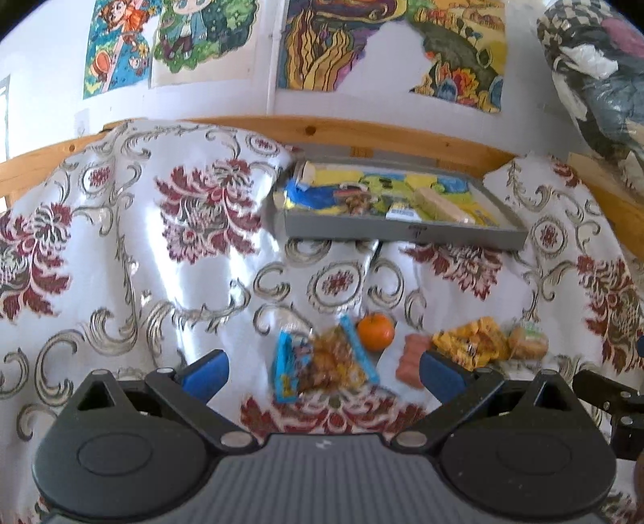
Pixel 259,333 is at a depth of twenty-eight centimetres.
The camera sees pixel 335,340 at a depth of twenty-eight centimetres.
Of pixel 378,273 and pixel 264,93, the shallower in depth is pixel 378,273.
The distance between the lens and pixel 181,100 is fifty-four centimetres.
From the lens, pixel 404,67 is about fifty-two centimetres away.
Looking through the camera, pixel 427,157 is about fifty-six centimetres away.
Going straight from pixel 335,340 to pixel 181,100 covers sixty-four centimetres.
